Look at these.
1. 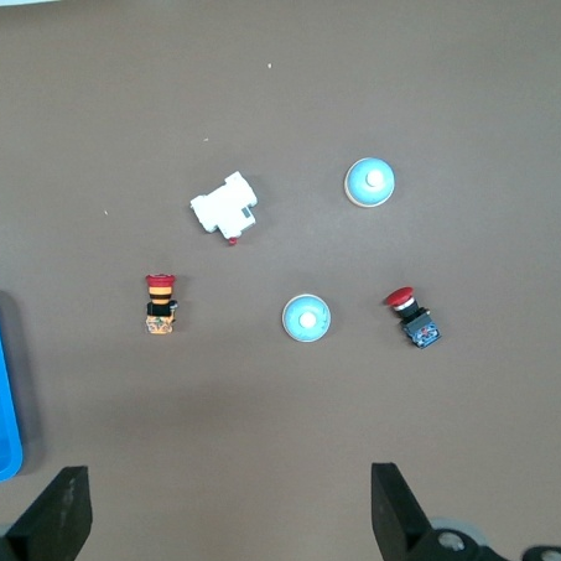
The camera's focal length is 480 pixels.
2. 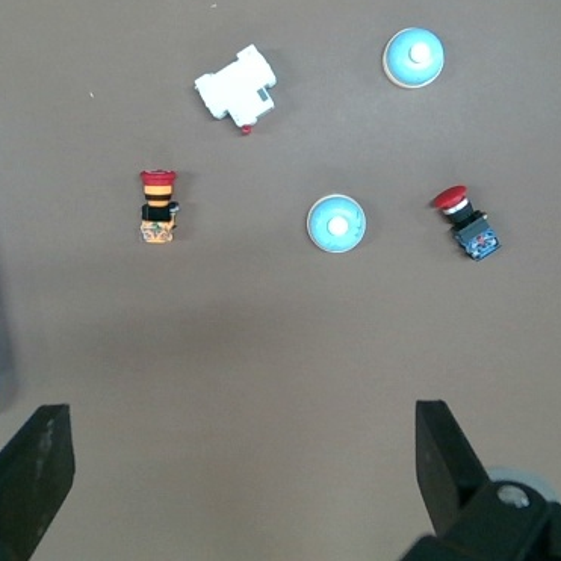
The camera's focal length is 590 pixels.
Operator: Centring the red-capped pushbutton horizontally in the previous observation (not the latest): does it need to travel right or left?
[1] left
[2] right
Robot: [1] left
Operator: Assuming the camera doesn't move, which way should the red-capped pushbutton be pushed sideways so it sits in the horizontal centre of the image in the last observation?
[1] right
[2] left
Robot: [2] left
